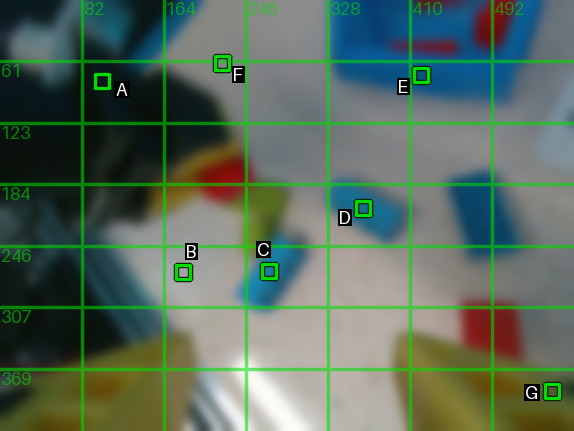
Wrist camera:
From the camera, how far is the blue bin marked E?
Approx. 11.5 inches.

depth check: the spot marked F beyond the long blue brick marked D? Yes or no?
Yes.

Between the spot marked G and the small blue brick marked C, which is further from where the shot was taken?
The small blue brick marked C.

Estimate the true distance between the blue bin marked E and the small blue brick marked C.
Approx. 8.1 inches.

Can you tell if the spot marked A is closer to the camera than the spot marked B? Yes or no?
Yes.

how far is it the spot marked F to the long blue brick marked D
Approx. 12.2 inches.

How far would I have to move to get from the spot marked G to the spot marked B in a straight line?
Approx. 13.5 inches.

